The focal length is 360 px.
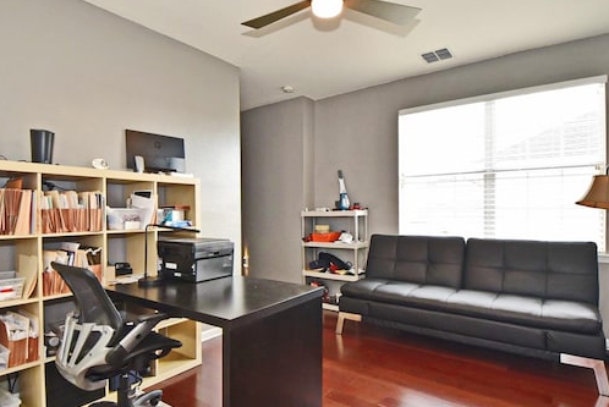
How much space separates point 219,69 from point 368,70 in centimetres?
155

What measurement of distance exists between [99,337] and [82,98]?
5.85 ft

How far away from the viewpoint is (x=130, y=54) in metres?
2.87

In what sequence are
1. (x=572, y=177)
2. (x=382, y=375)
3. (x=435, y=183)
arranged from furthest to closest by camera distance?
(x=435, y=183), (x=572, y=177), (x=382, y=375)

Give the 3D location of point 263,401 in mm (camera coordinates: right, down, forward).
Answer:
(-202, 974, 1747)

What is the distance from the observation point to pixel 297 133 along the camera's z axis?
4.82 m

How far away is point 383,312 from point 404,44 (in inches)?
93.8

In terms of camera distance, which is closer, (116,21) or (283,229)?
(116,21)

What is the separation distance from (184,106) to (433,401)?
300 cm

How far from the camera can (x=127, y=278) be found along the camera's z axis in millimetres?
2388

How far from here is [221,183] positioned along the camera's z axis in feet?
12.0

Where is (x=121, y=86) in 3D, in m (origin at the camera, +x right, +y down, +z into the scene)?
(-1.40, -0.89, 2.81)

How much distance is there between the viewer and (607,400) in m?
2.24

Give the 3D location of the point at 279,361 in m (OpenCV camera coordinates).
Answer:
(-0.13, 0.82, 1.86)

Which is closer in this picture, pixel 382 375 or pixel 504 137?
pixel 382 375

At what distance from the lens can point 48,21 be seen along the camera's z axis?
242cm

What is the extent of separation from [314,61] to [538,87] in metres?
2.06

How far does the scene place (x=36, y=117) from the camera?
2.33m

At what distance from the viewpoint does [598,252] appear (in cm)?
308

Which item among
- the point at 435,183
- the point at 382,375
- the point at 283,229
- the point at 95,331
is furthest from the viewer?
the point at 283,229

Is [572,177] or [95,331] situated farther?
[572,177]

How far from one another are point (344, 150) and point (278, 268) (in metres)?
1.78

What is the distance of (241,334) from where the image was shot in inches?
64.3
